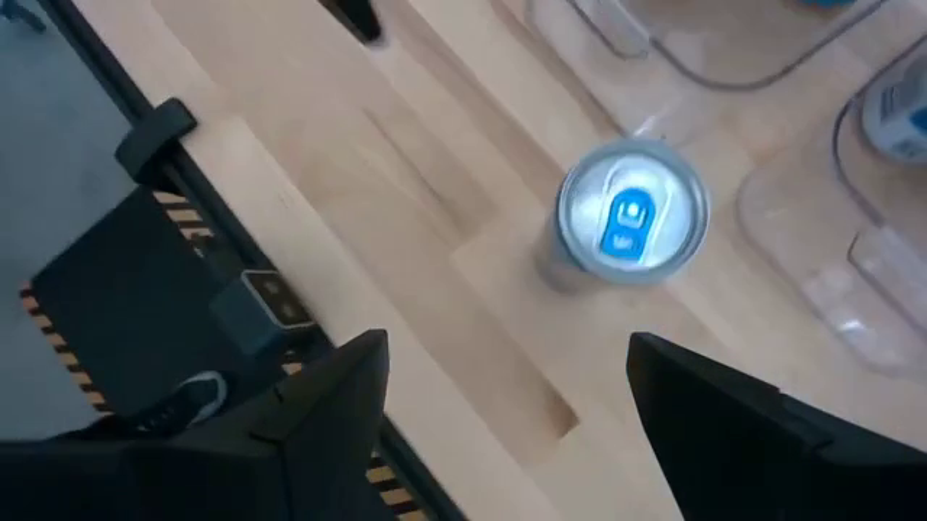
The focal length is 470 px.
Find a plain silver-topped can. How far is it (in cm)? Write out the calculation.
Location: (626, 230)
Edge pixels: (615, 141), (627, 284)
Size in the image = sqrt((627 - 615)^2 + (284 - 141)^2) = 144 px
Physical size: about 5.2 cm
Depth = focal length * physical size / size in the image = 470 * 5.2 / 144 = 17.0 cm
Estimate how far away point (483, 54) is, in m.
0.316
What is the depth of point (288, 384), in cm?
7.6
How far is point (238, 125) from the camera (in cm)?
32.5
